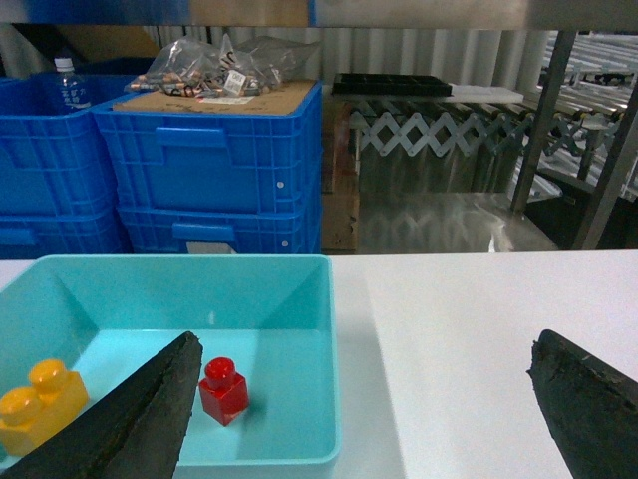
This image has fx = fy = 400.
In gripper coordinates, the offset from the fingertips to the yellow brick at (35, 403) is 242 mm left, 197 mm down and 136 mm forward.
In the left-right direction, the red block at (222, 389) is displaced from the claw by 101 mm left.
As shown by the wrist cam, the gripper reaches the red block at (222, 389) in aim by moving down.
